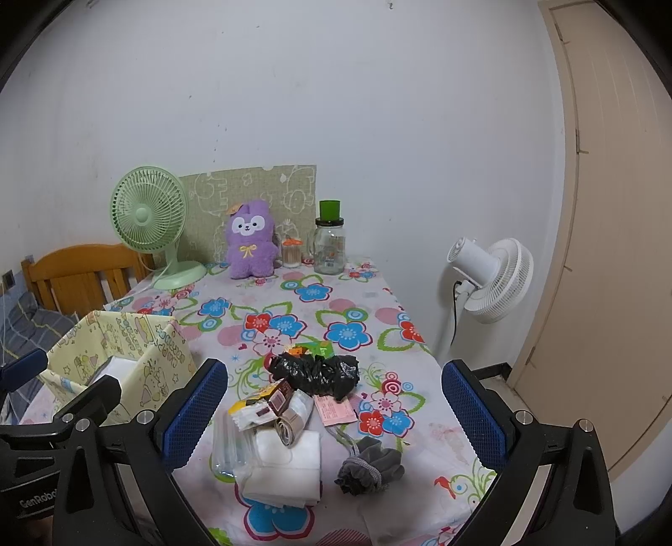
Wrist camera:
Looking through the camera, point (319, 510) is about 17.1 centimetres away.
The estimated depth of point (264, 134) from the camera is 61.9 centimetres.
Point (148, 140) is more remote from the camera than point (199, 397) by 47.7 centimetres.
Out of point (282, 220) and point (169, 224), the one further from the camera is point (282, 220).
